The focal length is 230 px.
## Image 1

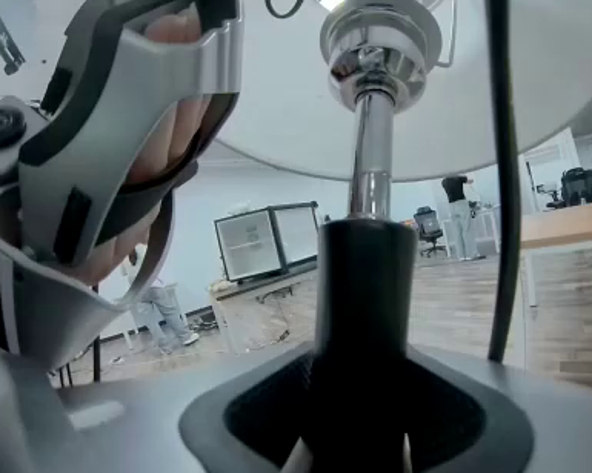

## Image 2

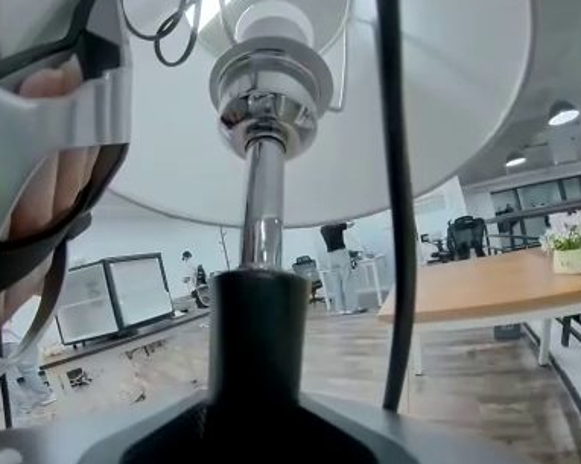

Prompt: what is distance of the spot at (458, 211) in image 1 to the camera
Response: 2.97 m

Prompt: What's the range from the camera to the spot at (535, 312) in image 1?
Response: 1.13 m

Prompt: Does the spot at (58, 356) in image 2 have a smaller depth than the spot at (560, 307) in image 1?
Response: yes

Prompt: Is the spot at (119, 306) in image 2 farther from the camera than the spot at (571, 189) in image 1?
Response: no

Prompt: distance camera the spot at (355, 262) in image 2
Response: 3.62 m

